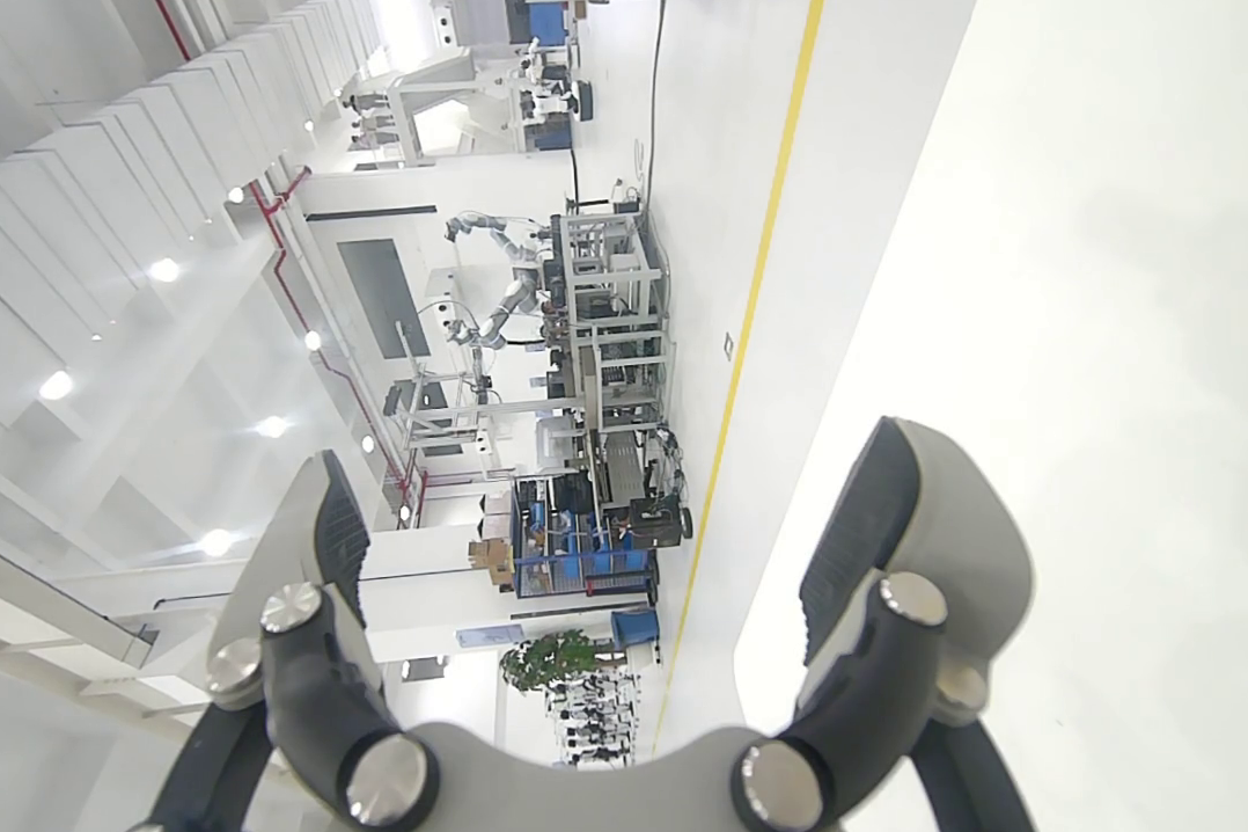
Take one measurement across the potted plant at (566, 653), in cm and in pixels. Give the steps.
Actual size: about 128.5 cm
Edges: (503, 675), (603, 641)
Apparent size = sqrt((603 - 503)^2 + (675 - 641)^2) = 106 px
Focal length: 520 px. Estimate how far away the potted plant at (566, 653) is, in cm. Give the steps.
Depth = focal length * actual size / apparent size = 520 * 128.5 / 106 = 630.4 cm
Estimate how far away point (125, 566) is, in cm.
428.2
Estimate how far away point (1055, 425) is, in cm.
23.9
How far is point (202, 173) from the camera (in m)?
3.877
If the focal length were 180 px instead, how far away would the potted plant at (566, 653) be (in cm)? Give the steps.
Depth = focal length * actual size / apparent size = 180 * 128.5 / 106 = 218.2 cm
